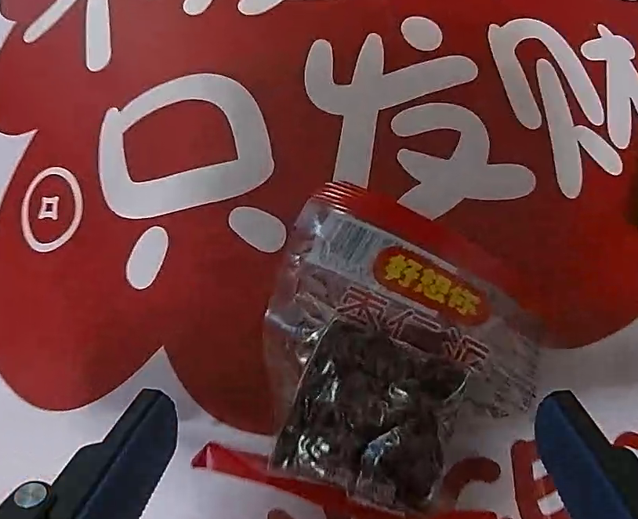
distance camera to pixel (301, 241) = 14 cm
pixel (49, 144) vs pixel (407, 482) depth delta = 5 cm
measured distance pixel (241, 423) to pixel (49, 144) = 12 cm
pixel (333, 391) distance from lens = 11 cm
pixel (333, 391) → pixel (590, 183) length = 11 cm
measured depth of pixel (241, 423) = 13 cm
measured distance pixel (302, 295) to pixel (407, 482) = 6 cm
